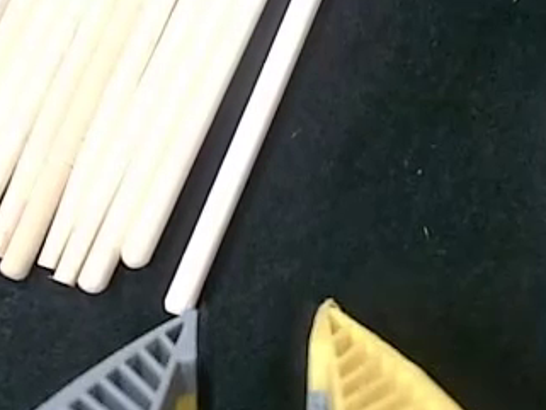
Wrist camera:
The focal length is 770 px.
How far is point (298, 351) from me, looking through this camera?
Its depth is about 146 millimeters.

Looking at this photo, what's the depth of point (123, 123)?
It's about 154 millimeters away.

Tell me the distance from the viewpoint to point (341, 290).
148 millimeters or so.

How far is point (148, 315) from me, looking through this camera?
Point (148, 315) sits about 148 millimeters away.

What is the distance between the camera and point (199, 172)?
Depth: 153 millimeters.

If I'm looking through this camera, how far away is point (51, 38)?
Maybe 159 millimeters.

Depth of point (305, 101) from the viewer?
About 156 millimeters.

